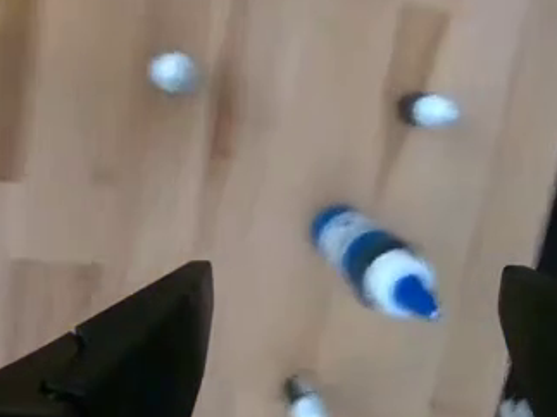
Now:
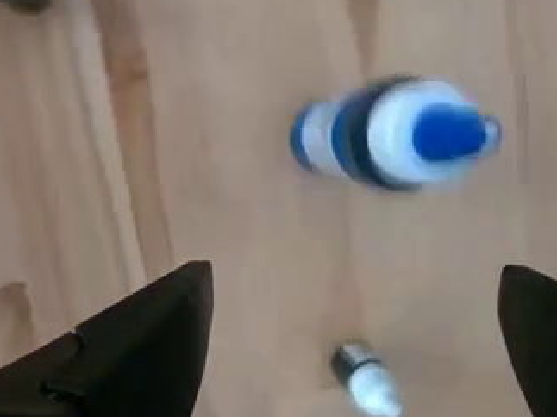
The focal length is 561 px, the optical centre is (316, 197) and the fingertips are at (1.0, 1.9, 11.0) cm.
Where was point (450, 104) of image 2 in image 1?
[422, 279]
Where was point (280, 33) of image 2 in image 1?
[329, 152]
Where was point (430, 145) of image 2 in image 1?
[403, 300]
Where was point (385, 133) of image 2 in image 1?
[380, 279]
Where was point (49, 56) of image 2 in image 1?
[173, 123]
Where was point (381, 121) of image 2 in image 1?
[380, 271]
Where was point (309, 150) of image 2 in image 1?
[325, 245]
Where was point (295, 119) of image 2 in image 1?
[320, 214]
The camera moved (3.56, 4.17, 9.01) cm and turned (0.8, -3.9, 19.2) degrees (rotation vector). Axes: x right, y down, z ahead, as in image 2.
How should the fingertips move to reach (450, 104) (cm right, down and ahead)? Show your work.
Same point in image 1: (422, 279)
Lens distortion: small
Without the rotation = (422, 279) rotated by (-0.8, 3.9, -19.2) degrees = (485, 242)
Shift in y = 242 − 104 = 138 px
Pixels from centre = 242 − 197 = 45 px
Depth = (focal length × move down − pixels from centre × move ahead) / shift = (561 × 4.17 − 45 × 9.01) / 138 = (2339.37 − 405.45) / 138 = 1933.92 / 138 = 14.0 cm
Right of the camera = (x − centre x) × depth / focal length = (450 − 316) × 14.0 / 561 = 3.3 cm
Down from the camera = (y − centre y) × depth / focal length = (104 − 197) × 14.0 / 561 = -2.3 cm
Offset = (right, down, depth) − fingertips = (3.3, -2.3, 14.0) − (1.0, 1.9, 11.0) = (2.3, -4.2, 3.0) cm
Between the fingers? no
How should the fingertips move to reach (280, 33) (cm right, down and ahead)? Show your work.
Same point in image 1: (329, 152)
Lens distortion: small
Without the rotation = (329, 152) rotated by (-0.8, 3.9, -19.2) degrees = (352, 151)
Shift in y = 151 − 33 = 118 px
Pixels from centre = 151 − 197 = -46 px
Depth = (focal length × move down − pixels from centre × move ahead) / shift = (561 × 4.17 − (-46) × 9.01) / 118 = (2339.37 − (-414.46)) / 118 = 2753.83 / 118 = 23.3 cm
Right of the camera = (x − centre x) × depth / focal length = (280 − 316) × 23.3 / 561 = -1.5 cm
Down from the camera = (y − centre y) × depth / focal length = (33 − 197) × 23.3 / 561 = -6.8 cm
Offset = (right, down, depth) − fingertips = (-1.5, -6.8, 23.3) − (1.0, 1.9, 11.0) = (-2.5, -8.7, 12.3) cm
Between the fingers? no
